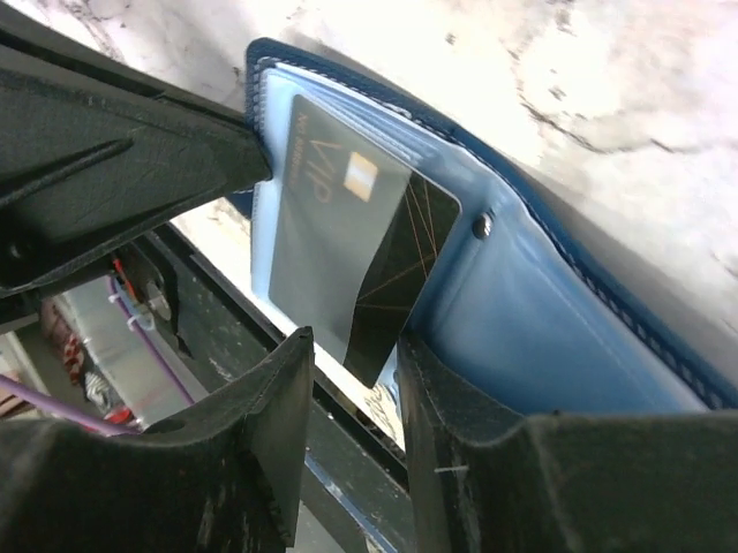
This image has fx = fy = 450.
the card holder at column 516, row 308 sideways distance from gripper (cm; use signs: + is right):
+4.0
